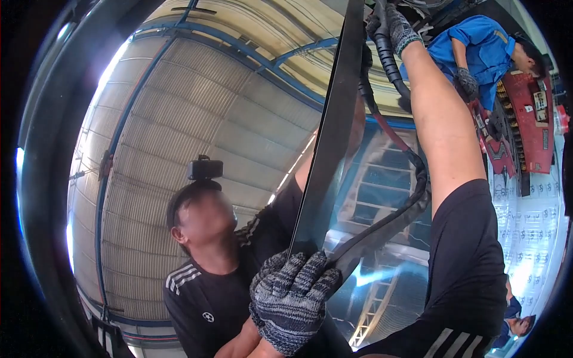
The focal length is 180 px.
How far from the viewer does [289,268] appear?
23.1 centimetres

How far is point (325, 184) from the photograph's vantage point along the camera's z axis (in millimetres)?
278

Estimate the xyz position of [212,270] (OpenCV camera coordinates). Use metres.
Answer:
(-0.229, 0.257, 0.400)

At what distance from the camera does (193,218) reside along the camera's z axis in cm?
37.5

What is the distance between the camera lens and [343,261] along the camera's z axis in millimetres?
289

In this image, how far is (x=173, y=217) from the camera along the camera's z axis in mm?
364

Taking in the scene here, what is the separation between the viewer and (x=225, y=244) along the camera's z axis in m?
0.424

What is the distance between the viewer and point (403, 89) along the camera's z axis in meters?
0.303

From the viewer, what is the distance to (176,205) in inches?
14.23

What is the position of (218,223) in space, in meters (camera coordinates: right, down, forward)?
(-0.193, 0.120, 0.402)

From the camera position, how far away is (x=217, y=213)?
16.33 inches

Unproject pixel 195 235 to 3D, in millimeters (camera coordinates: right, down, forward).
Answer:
(-251, 149, 378)
